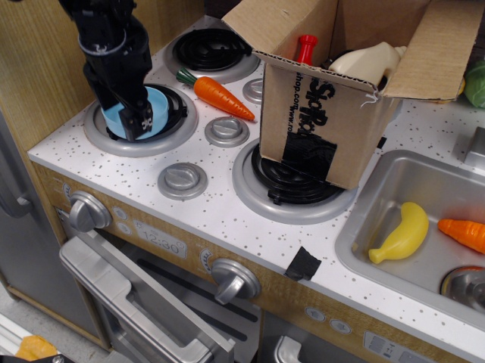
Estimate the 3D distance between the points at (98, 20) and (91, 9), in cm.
1.0
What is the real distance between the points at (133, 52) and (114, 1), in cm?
6.5
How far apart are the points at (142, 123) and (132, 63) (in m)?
0.054
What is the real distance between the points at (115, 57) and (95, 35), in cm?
2.6
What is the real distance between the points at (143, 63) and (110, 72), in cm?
3.4
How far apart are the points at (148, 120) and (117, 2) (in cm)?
11.2
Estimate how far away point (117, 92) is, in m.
0.417
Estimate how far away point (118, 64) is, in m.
0.402
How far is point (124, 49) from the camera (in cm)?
39.4
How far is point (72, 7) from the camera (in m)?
0.356
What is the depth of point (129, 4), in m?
0.378
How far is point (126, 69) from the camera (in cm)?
41.4
